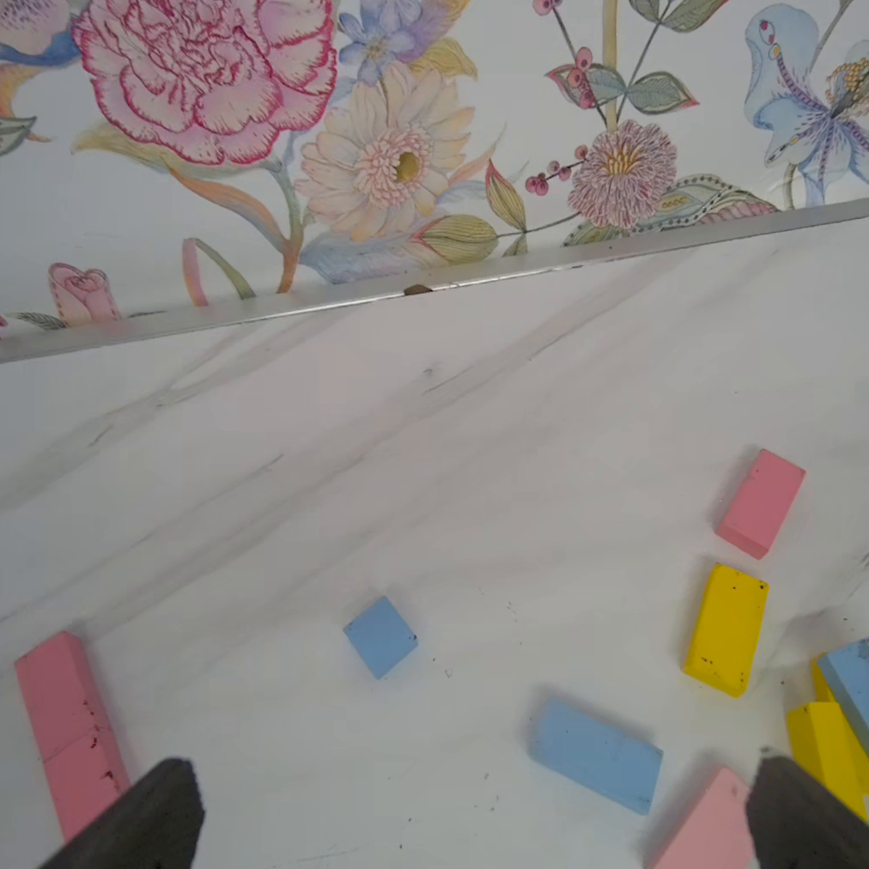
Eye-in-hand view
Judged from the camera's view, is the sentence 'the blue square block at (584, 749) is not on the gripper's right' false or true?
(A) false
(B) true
(A)
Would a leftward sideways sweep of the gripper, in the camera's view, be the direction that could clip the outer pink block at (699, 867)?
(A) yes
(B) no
(B)
